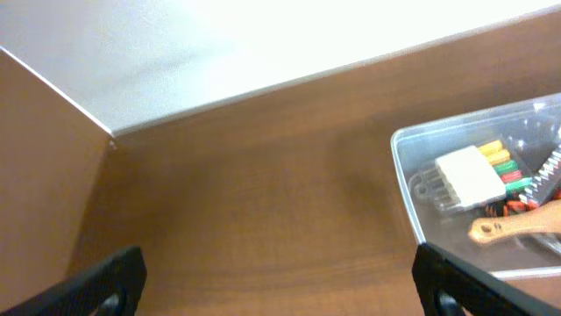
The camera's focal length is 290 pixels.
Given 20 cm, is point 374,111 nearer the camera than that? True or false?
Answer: false
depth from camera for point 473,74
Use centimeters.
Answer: 49.6 cm
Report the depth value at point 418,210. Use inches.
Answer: 16.0 in
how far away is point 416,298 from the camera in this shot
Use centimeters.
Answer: 35.4 cm
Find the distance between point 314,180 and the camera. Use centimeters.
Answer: 48.5 cm
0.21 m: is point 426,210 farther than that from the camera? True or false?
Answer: true
